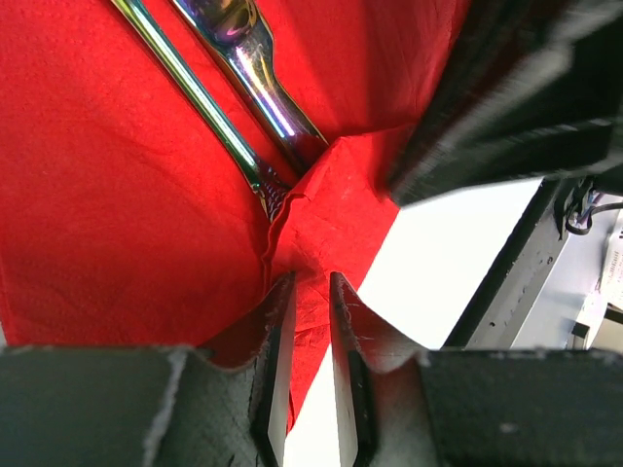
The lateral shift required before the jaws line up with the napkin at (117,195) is 0.049 m left.
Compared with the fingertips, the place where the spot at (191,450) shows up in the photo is lower.
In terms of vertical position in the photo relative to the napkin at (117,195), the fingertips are further down.
